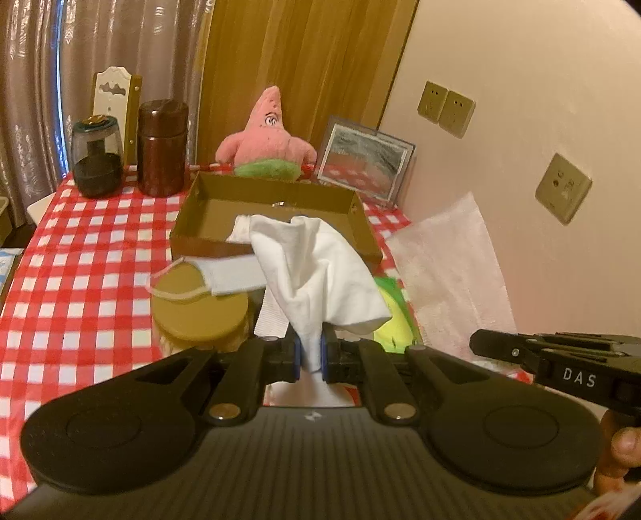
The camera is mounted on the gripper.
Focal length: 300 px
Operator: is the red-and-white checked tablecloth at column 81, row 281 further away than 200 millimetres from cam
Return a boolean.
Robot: true
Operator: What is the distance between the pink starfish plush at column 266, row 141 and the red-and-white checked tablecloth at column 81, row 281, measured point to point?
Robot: roughly 456 millimetres
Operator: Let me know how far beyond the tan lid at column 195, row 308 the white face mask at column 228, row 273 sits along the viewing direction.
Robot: roughly 37 millimetres
